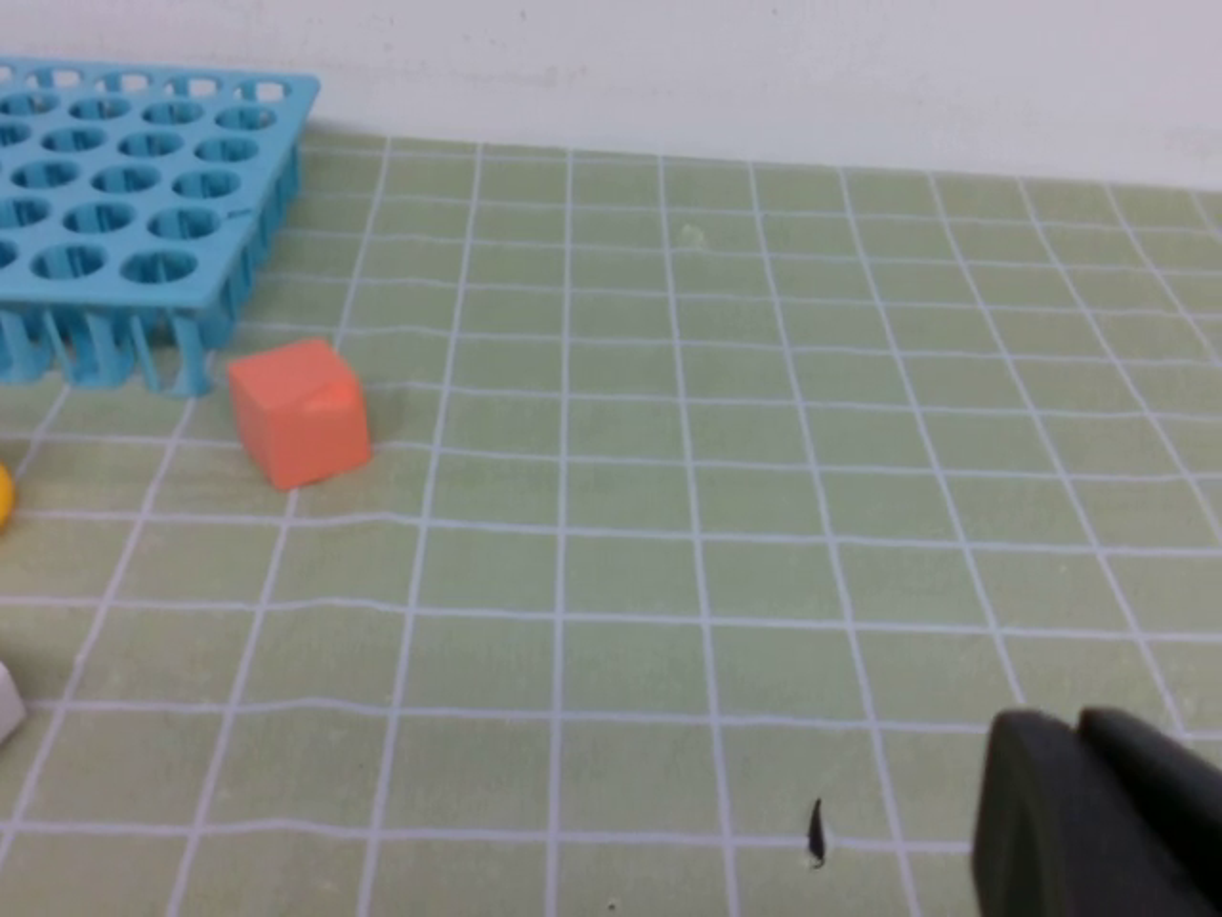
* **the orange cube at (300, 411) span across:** 4.6 centimetres
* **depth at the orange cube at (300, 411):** 38.5 centimetres
